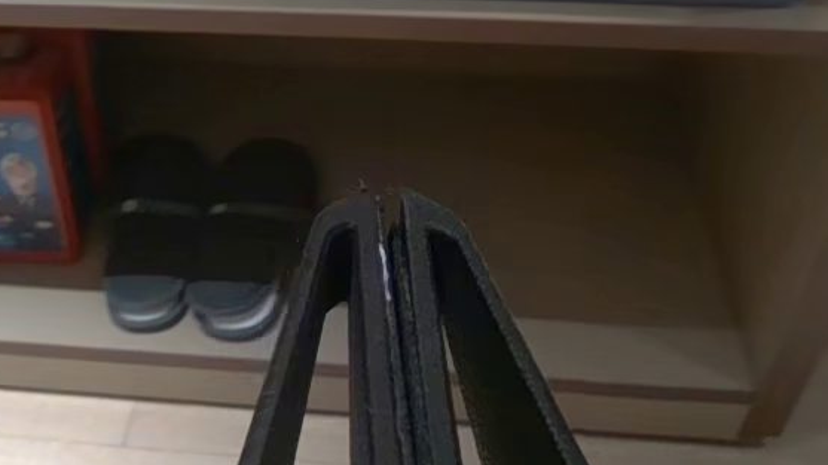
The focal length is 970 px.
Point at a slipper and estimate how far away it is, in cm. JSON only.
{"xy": [156, 199], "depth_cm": 99.3}
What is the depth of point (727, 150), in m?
0.950
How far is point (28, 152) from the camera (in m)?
0.892
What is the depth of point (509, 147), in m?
1.099
